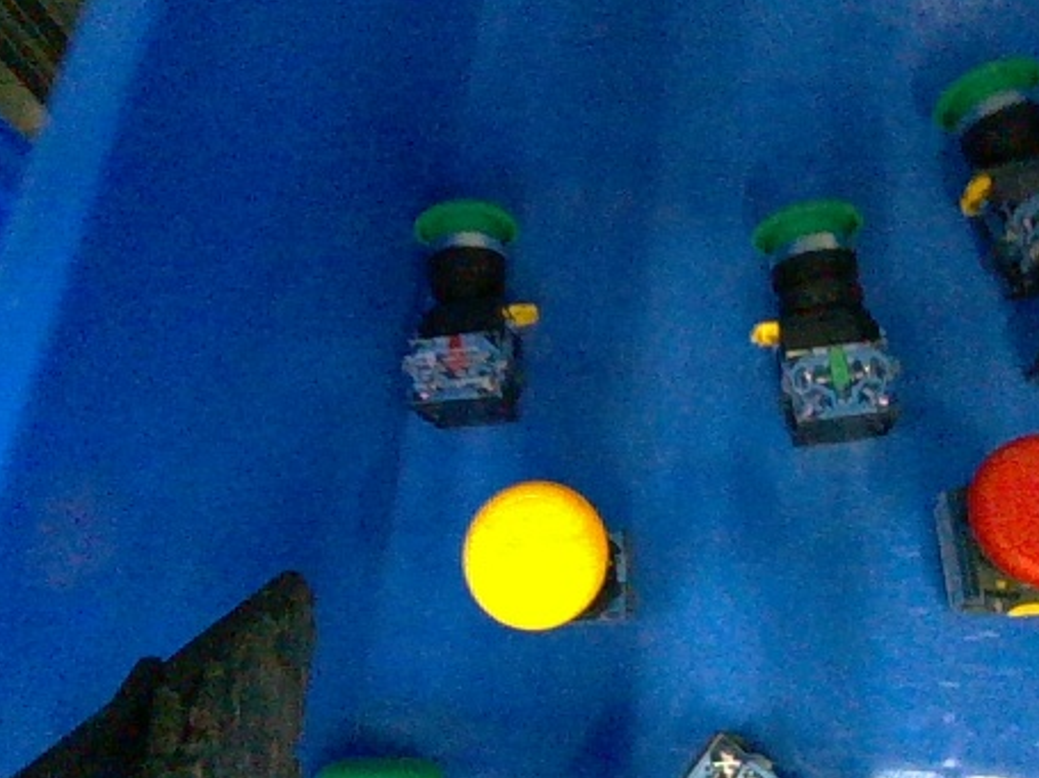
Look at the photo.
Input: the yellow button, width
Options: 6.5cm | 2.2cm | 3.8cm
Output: 3.8cm
